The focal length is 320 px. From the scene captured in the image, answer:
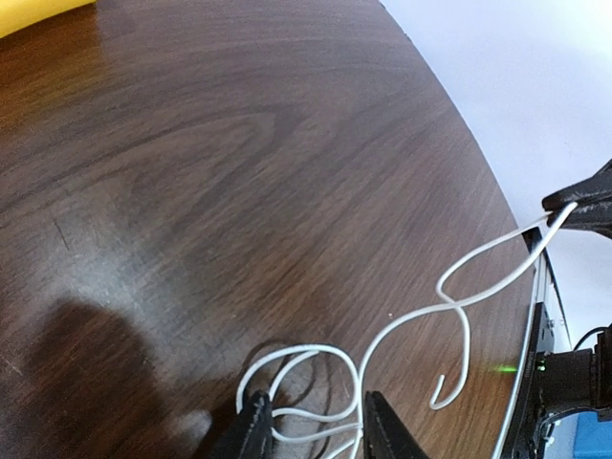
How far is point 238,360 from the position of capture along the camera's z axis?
0.328 ft

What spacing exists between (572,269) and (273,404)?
0.49 metres

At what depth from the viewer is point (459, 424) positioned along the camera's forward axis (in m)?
0.17

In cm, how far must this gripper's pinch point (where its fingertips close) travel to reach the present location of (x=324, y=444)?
3.1

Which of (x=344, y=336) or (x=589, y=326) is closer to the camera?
(x=344, y=336)

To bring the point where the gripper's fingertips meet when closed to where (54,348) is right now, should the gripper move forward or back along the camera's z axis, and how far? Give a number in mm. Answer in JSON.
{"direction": "back", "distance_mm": 27}

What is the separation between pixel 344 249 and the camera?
0.14m

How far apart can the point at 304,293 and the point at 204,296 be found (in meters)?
0.04

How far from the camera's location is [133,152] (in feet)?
0.32

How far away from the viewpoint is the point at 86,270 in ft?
0.26

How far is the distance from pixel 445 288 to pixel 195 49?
192 mm

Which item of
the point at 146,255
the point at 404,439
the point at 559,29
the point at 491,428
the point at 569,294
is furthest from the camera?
the point at 569,294

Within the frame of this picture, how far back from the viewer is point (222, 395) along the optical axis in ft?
0.30

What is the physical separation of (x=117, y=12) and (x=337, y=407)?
196 mm

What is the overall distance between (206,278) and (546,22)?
41.0 centimetres

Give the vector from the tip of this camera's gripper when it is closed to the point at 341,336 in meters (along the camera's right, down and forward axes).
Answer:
(0.010, -0.013, 0.036)

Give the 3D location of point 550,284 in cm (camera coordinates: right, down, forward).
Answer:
(34.9, 6.6, 38.5)

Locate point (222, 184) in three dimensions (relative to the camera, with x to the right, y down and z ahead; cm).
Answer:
(-3.4, -2.1, 11.5)

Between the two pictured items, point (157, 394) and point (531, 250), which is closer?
point (157, 394)

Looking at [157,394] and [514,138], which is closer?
[157,394]

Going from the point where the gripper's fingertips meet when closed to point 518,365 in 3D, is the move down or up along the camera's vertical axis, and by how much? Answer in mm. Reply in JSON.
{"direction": "down", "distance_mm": 66}

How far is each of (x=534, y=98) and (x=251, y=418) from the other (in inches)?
16.23

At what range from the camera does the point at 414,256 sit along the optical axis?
0.18 metres

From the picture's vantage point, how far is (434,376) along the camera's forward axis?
0.16 m

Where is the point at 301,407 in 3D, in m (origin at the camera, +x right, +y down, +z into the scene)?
(-0.005, 0.062, 0.108)

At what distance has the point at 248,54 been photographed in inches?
5.57

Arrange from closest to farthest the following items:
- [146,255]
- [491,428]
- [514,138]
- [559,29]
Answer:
[146,255] < [491,428] < [559,29] < [514,138]
